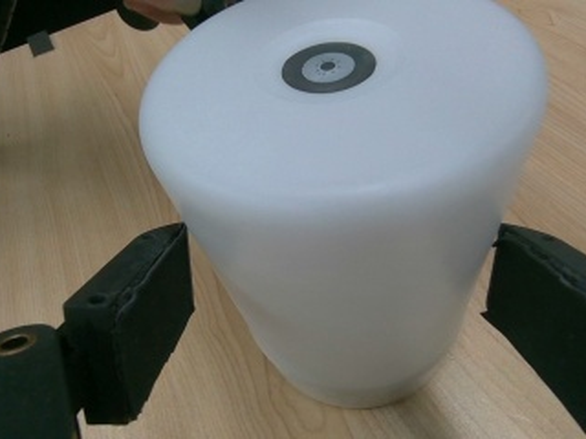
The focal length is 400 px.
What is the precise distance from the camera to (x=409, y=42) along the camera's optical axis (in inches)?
2.94

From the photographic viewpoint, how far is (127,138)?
0.284 meters

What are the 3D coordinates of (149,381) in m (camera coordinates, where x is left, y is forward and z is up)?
(0.027, 0.075, -0.030)

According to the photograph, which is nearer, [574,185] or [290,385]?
[290,385]

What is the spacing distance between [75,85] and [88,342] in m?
0.346

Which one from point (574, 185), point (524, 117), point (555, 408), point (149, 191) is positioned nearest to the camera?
point (524, 117)

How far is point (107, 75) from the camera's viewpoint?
1.127 ft

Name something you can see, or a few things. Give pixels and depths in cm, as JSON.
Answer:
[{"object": "cup", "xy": [348, 227], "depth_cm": 5.9}]

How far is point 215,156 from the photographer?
2.56 inches

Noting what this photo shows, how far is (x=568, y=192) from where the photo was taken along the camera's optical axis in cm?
19.1

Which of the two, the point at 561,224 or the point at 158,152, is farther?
the point at 561,224

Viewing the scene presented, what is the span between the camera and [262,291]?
3.16 inches

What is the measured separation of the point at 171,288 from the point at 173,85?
4.1 cm

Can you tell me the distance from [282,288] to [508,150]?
0.146 feet

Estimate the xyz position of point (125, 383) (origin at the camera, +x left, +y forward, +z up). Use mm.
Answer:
(28, 67, -27)

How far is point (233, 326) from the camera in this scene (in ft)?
0.591

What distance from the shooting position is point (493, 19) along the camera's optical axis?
7.4cm

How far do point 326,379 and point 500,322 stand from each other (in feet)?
0.174
